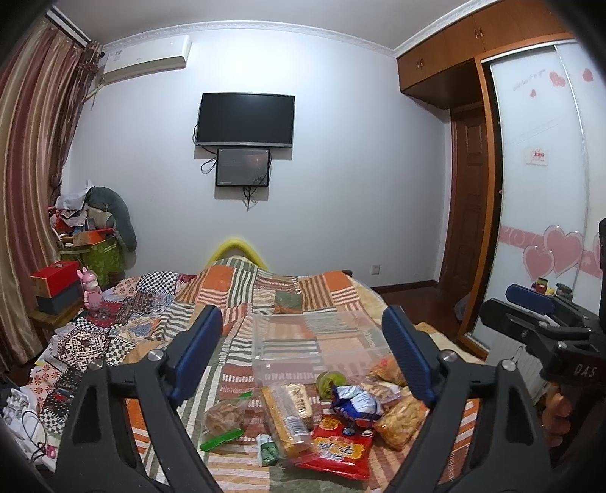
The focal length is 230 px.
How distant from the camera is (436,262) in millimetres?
2335

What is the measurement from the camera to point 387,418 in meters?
0.238

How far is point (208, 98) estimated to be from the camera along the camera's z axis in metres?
1.399

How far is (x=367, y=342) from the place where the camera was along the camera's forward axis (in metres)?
0.513

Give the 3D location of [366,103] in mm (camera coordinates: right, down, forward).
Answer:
(564, -1272, 1762)

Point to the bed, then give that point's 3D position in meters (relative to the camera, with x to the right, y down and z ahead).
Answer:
(235, 292), at (-0.266, 0.183, 0.871)

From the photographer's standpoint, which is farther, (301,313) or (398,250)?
(398,250)

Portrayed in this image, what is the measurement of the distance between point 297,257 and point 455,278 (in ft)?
5.409

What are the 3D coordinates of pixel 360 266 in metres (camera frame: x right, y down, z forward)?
(0.522, 0.188, 2.100)

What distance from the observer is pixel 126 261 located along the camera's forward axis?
5.060ft

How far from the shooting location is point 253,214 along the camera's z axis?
1758 mm

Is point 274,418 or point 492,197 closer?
point 274,418

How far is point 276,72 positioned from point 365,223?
1527 millimetres

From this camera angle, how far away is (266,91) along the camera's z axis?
1553 millimetres

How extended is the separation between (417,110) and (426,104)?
0.183 m

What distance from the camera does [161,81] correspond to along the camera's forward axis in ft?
4.263

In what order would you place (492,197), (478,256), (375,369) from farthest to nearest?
1. (478,256)
2. (492,197)
3. (375,369)

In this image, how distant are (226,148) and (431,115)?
6.911ft
